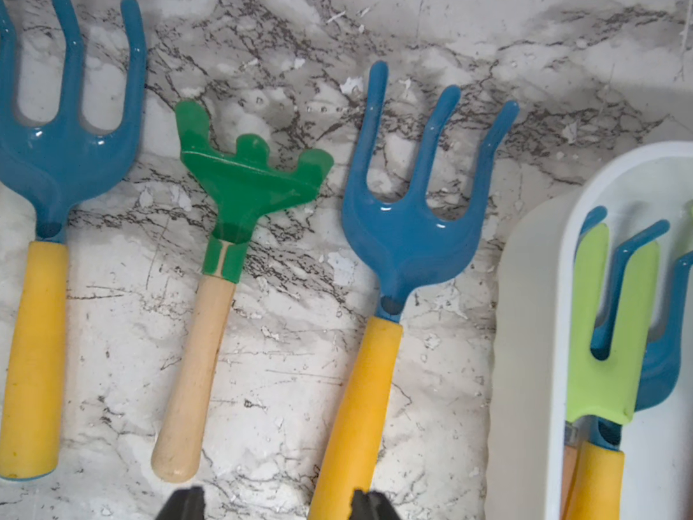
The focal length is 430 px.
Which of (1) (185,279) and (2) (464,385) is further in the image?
(2) (464,385)

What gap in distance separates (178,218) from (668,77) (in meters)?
0.279

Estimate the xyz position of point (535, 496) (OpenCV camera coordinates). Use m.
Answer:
(0.072, 0.087, 0.182)

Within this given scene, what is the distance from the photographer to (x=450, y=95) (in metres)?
0.219

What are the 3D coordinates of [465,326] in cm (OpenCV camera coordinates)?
(6.1, 3.4, 24.2)

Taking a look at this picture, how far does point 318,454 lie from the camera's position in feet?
0.727

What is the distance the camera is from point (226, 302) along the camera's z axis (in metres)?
0.196

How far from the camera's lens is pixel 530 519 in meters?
0.186

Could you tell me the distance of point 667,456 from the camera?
0.264m

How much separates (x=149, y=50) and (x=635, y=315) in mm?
272

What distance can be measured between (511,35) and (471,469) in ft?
0.723

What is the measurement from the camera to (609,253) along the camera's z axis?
0.250m

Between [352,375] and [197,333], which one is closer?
[197,333]

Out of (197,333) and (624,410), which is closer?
(197,333)

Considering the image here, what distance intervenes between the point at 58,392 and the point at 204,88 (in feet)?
0.518

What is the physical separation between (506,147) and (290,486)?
20.4 centimetres

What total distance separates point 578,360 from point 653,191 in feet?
0.260

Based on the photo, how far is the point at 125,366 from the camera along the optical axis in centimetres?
20.0

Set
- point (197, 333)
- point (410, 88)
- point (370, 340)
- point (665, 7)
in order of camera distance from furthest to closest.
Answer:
point (665, 7)
point (410, 88)
point (370, 340)
point (197, 333)

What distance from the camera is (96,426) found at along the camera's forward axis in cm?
19.6

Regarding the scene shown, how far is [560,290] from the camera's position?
0.582 feet

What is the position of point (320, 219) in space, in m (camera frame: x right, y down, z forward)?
(-0.015, -0.019, 0.225)

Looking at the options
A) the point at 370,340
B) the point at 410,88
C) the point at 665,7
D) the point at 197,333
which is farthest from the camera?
the point at 665,7
